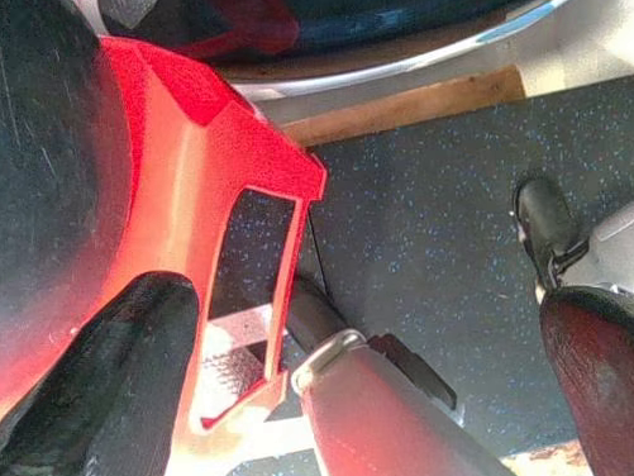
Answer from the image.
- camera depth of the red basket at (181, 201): 9.9 inches
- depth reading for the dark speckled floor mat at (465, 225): 26.7 inches
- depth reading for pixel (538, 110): 26.2 inches
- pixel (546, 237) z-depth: 25.6 inches
